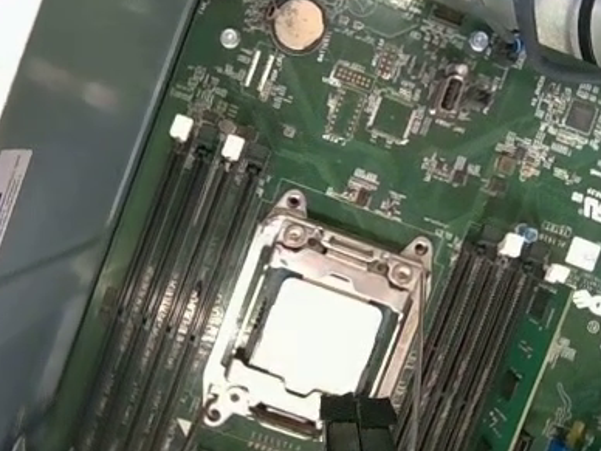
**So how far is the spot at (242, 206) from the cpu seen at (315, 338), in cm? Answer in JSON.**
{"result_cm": 6.1}

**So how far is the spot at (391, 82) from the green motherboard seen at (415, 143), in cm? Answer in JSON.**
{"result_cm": 2.7}

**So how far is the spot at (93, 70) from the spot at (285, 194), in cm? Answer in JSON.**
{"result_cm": 10.3}

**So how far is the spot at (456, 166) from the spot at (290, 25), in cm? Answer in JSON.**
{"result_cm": 8.9}

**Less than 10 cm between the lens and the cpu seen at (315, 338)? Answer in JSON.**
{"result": false}

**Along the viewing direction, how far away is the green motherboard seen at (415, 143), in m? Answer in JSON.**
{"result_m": 0.252}

